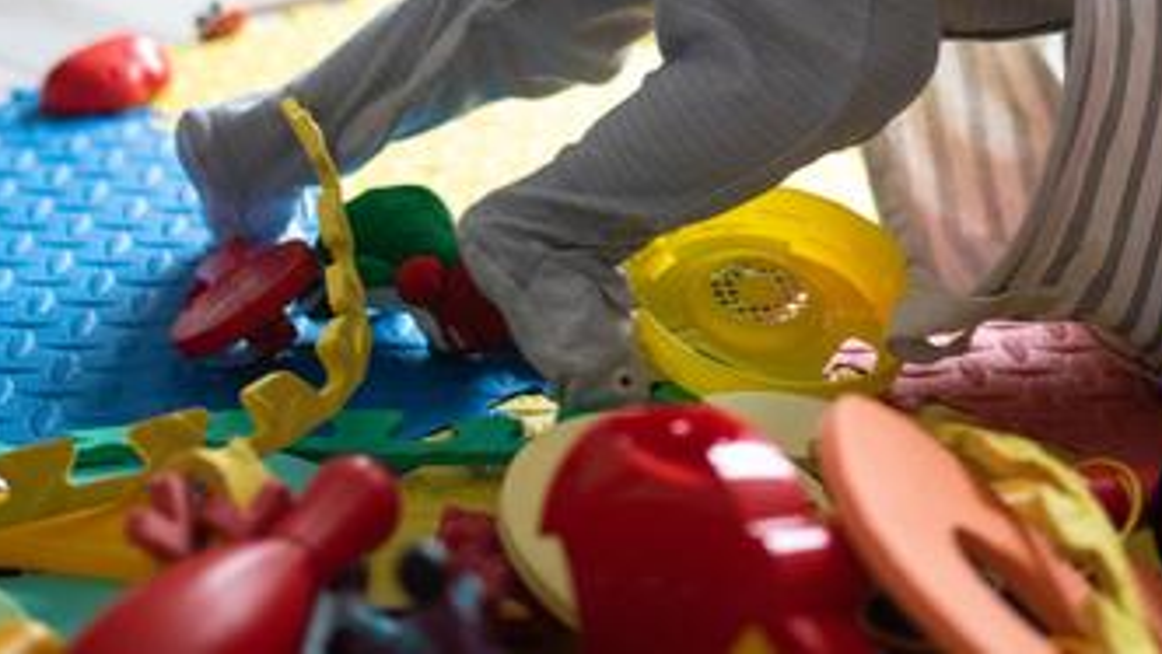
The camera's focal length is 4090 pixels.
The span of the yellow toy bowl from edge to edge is 0.1 m.
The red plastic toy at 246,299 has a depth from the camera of 1.7 m.
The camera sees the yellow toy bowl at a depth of 1.7 m.
